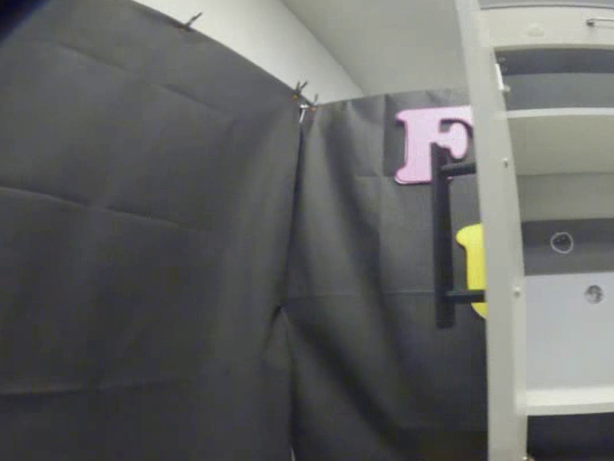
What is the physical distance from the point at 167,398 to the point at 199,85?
947 mm

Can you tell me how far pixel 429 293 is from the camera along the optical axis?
90.2 centimetres

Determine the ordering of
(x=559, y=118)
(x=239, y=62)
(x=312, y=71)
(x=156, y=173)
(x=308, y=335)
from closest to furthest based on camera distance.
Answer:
(x=559, y=118)
(x=156, y=173)
(x=308, y=335)
(x=239, y=62)
(x=312, y=71)

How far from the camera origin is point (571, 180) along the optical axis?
624 millimetres

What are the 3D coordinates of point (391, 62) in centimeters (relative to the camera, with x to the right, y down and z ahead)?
(61.3, -178.6, 301.4)

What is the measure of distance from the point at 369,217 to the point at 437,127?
17.28 inches

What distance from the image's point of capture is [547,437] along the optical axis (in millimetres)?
483

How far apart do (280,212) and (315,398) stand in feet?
2.136

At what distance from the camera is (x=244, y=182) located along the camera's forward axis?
109.1 cm

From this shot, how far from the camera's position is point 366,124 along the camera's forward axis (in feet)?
4.171

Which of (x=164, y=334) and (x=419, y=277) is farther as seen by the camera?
(x=419, y=277)

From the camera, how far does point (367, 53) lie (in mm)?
2953

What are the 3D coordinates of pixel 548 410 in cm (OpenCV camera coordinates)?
(28.2, 24.5, 31.9)

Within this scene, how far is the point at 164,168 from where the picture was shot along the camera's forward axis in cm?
87.9

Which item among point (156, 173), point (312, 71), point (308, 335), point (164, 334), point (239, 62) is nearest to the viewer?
point (164, 334)

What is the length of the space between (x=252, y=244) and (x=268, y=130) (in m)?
0.463

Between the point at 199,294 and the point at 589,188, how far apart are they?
0.930m

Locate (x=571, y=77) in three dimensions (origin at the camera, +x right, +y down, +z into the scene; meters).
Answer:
(0.462, -0.380, 0.526)

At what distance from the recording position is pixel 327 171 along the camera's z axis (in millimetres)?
1233

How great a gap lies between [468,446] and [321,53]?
3.223 meters

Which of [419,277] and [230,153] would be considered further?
[230,153]

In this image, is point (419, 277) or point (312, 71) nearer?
point (419, 277)

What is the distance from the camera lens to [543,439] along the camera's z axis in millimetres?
485
